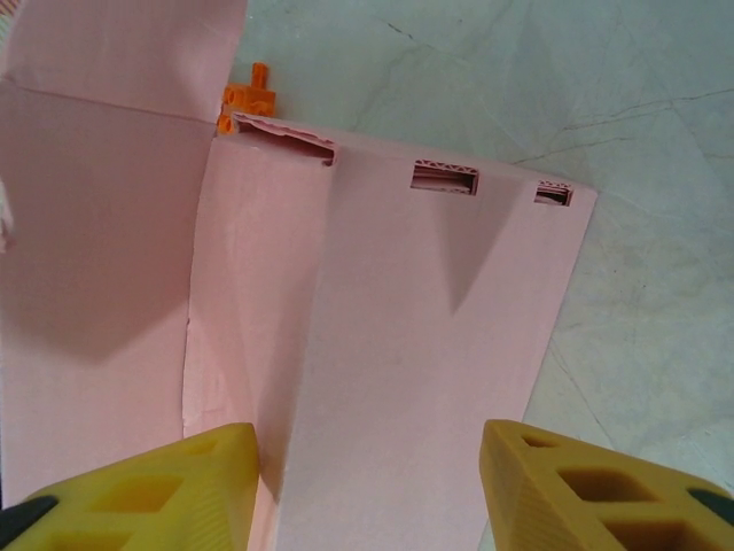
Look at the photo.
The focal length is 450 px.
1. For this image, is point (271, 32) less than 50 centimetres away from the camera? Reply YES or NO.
YES
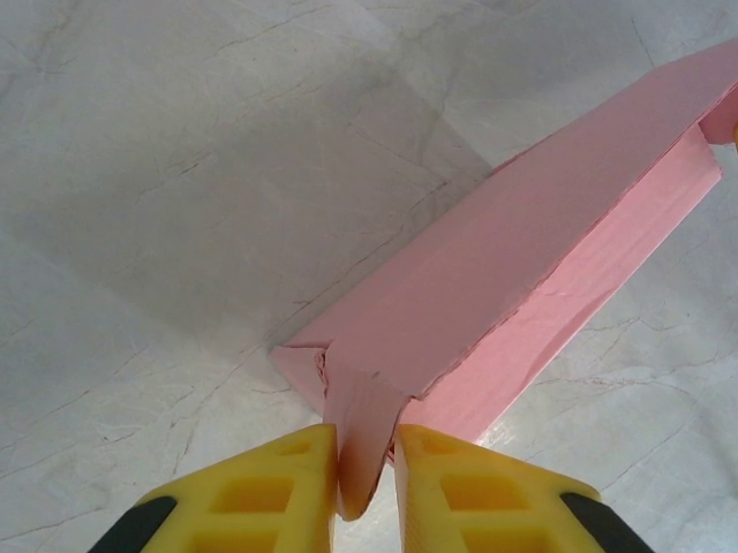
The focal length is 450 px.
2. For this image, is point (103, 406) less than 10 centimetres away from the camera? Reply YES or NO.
NO
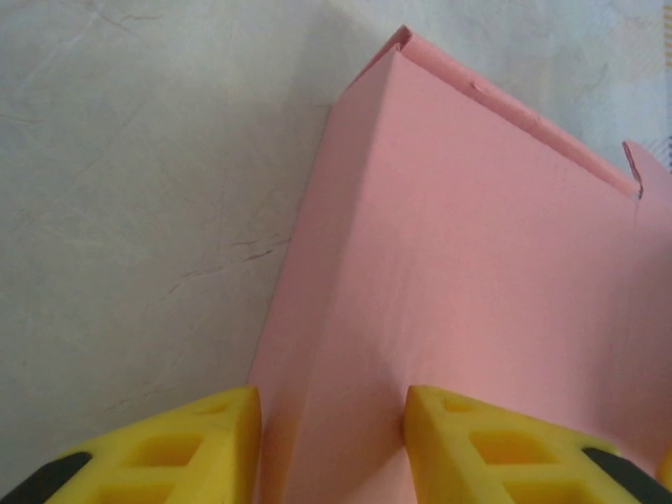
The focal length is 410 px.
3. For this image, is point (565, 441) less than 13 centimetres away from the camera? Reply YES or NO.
YES
